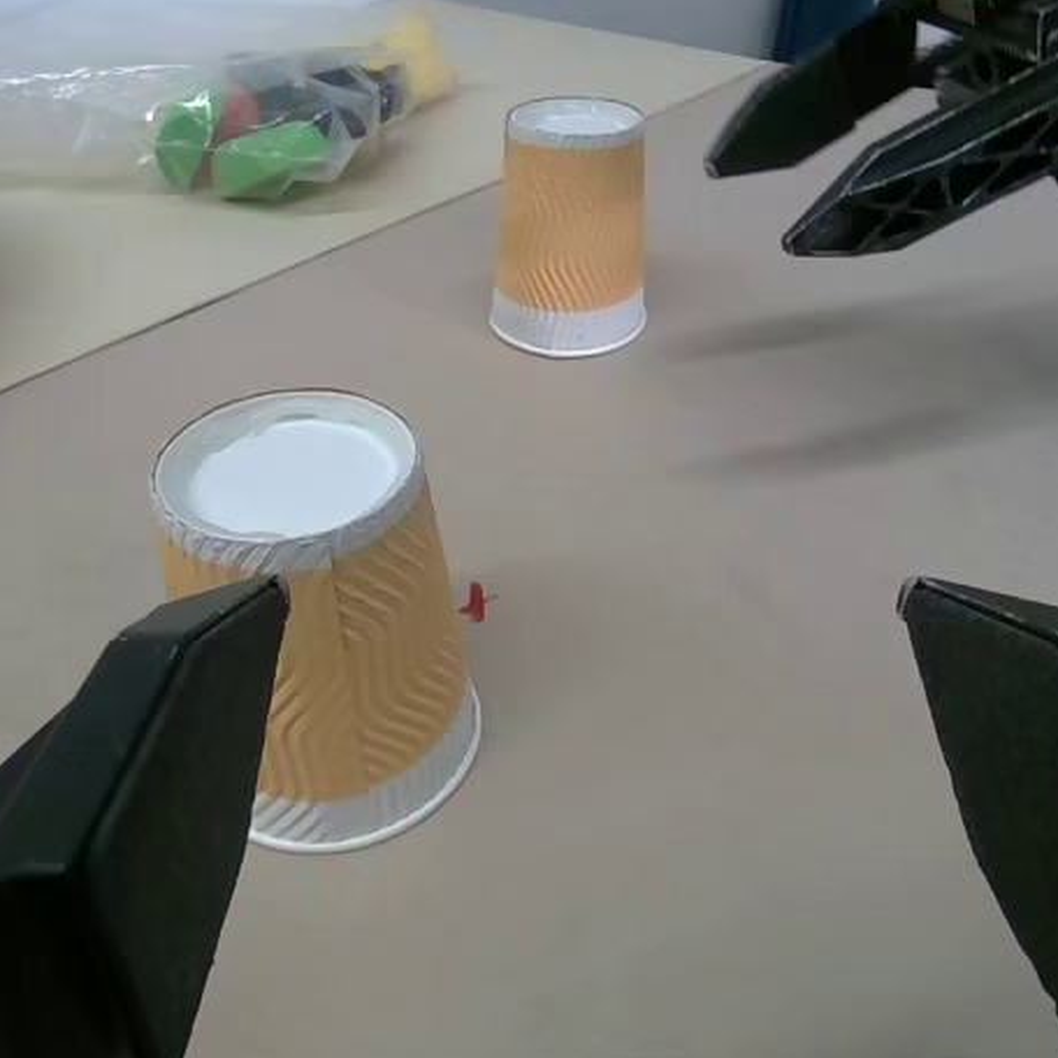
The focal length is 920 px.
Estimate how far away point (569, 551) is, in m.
0.277
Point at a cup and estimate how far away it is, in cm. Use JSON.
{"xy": [298, 483], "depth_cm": 17.3}
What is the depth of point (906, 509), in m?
0.294
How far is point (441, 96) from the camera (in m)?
0.613
